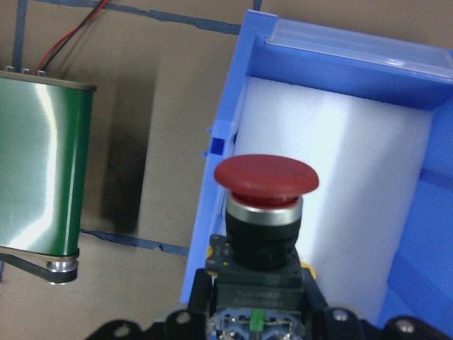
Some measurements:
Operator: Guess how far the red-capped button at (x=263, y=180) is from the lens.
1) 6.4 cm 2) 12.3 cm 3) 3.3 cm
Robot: 2)
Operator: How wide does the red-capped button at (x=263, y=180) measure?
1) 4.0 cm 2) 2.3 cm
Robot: 1)
